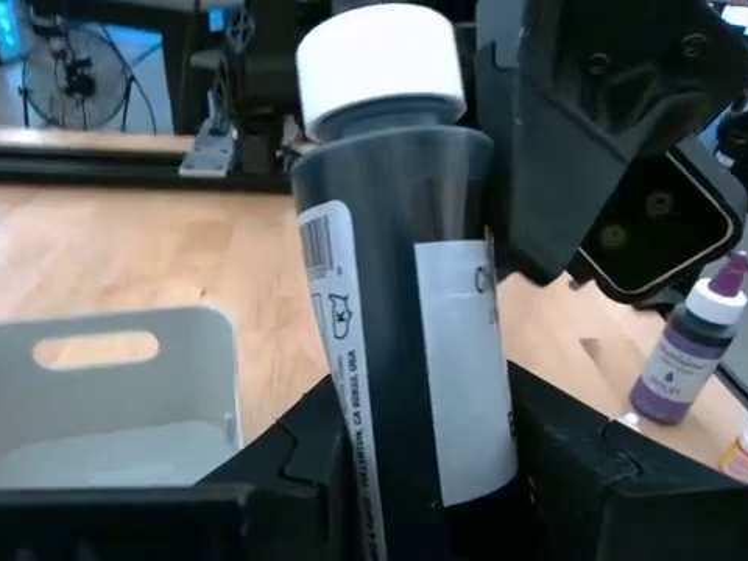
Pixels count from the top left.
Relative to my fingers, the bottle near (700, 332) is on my right.
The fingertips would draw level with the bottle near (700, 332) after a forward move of 167 millimeters.
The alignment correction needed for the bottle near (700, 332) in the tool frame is 178 millimeters right and 68 millimeters down.
